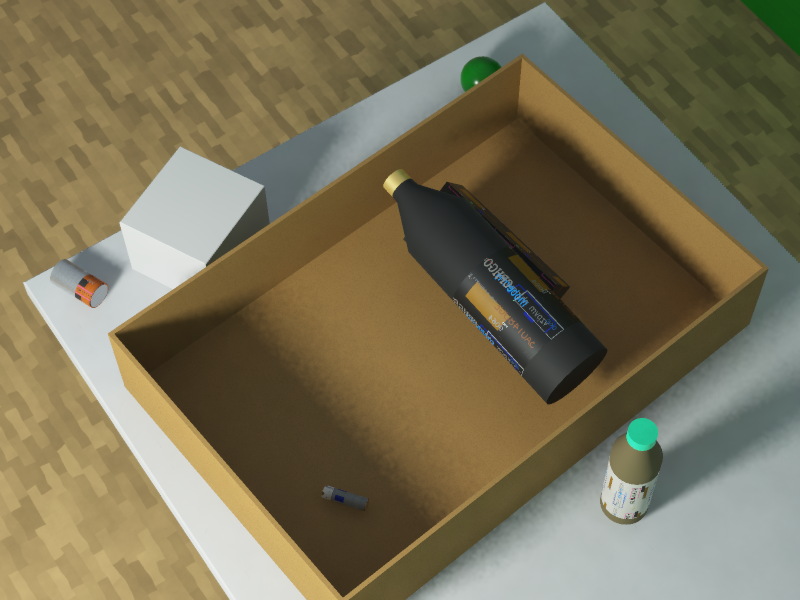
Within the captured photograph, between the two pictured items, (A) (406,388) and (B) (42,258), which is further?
(B) (42,258)

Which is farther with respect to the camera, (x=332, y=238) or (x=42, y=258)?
(x=42, y=258)

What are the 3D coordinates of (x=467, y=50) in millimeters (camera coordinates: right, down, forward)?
(87, -323, 2076)

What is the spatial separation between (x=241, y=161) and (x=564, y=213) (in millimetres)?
957

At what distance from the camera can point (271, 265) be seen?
184.6 cm

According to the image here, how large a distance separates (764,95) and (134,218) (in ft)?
4.603

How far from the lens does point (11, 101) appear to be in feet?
9.291

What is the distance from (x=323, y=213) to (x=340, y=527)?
36.6cm

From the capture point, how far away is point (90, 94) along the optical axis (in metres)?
2.839

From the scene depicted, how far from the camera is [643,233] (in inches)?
75.60

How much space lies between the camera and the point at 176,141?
278.3 centimetres

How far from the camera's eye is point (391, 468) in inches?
69.31

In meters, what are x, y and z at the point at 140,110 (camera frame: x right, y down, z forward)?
(-0.456, -0.333, 2.819)

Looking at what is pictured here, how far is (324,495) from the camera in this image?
173.2 centimetres

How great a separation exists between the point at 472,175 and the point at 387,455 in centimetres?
39.4

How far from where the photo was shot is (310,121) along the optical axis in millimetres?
2803

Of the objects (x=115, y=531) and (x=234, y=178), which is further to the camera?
(x=115, y=531)

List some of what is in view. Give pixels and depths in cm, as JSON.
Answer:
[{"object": "box", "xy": [191, 218], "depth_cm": 182.1}, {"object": "battery", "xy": [79, 283], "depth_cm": 185.5}]
